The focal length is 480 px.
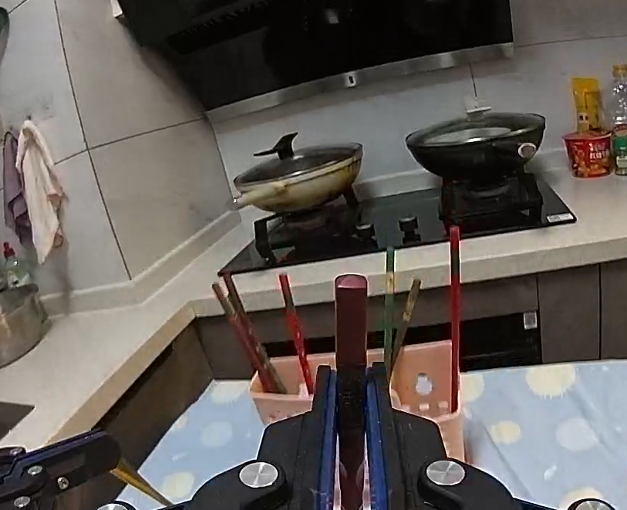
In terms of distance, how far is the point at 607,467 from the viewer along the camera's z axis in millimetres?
369

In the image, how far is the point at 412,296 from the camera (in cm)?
42.0

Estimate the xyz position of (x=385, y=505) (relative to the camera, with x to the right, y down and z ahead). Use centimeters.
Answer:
(1.1, 4.0, 6.9)

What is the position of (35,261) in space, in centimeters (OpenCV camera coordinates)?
(-71.0, 1.4, 107.2)

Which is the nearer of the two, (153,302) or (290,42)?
(153,302)

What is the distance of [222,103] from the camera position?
1.34m

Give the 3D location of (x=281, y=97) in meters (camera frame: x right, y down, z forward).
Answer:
(-0.095, -0.448, 1.316)

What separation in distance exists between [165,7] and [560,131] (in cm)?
109.0

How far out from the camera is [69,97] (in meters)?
0.89

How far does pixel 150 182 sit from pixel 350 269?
0.56 m

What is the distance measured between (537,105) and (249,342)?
1113 millimetres

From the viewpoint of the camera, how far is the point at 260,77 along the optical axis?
49.90 inches

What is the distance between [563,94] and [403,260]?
0.75 meters

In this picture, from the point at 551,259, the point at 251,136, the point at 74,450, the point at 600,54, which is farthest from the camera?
the point at 251,136

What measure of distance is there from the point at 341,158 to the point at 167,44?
0.56 meters

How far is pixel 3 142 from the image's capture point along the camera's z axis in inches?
38.71

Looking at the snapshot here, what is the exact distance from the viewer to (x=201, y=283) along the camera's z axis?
1.04 metres

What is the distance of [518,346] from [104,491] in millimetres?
778

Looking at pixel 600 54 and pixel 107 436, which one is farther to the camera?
pixel 600 54

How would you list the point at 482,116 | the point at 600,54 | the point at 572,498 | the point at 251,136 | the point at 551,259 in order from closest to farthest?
1. the point at 572,498
2. the point at 551,259
3. the point at 482,116
4. the point at 600,54
5. the point at 251,136

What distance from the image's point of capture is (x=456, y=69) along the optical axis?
1208 millimetres

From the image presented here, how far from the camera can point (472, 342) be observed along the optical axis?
0.85 metres

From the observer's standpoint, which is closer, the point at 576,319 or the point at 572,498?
the point at 572,498
